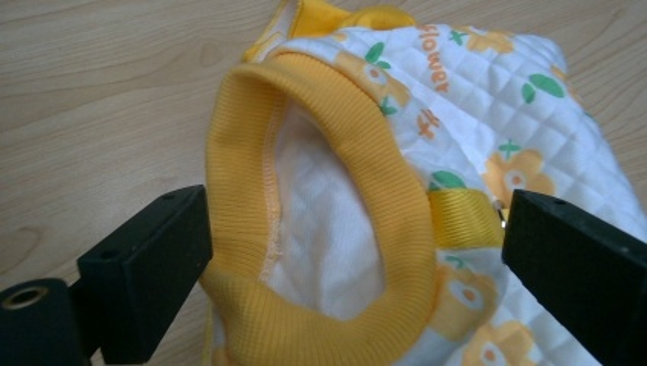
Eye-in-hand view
Straight-line distance, the point at (131,336) to the ribbed yellow collar at (321,183): 3 inches.
From the lens, the ribbed yellow collar at (321,183) is about 5 inches away.
Of the point at (116,77) and the point at (400,316), the more remote from the camera is the point at (116,77).
The point at (609,48) and the point at (400,316) are 9 inches apart.
